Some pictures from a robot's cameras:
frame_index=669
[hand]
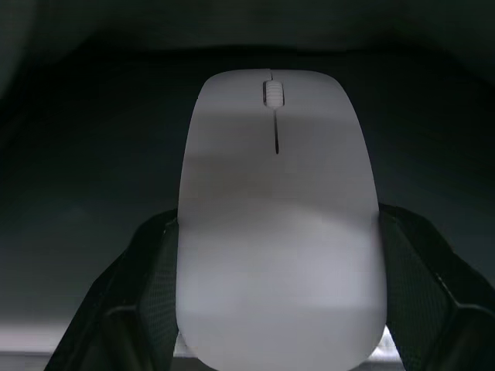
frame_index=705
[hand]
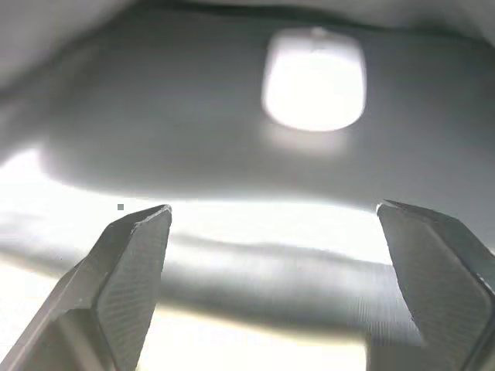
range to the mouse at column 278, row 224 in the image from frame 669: 76 millimeters.
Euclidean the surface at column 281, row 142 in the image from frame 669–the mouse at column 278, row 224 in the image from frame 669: 26 millimeters.
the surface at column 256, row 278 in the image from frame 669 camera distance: 73 millimeters.
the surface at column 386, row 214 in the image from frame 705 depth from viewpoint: 99 millimeters.
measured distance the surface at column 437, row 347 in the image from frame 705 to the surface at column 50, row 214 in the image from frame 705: 187 millimeters.
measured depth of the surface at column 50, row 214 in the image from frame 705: 172 millimeters.
